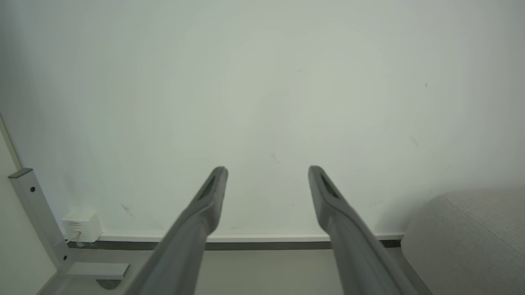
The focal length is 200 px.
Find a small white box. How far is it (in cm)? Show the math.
Position in the image: (81, 220)
Edge pixels: (77, 210), (88, 242)
Size in pixels = √((88 − 77)² + (242 − 210)²) = 34 px
Real size ≈ 11.1 cm
Depth = focal length × real size / size in pixels = 200 × 11.1 / 34 = 65.3 cm
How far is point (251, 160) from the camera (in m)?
0.599
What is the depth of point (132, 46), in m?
0.470
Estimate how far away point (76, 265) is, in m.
0.550
